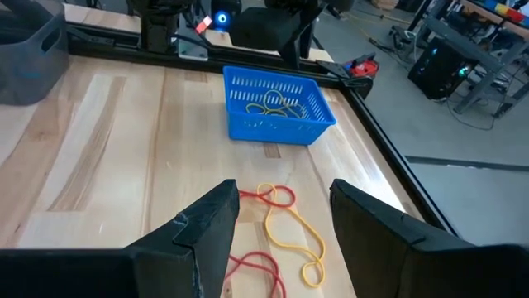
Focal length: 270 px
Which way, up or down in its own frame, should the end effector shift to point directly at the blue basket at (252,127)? down
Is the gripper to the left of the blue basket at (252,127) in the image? no
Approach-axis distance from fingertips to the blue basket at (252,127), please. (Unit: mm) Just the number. 249
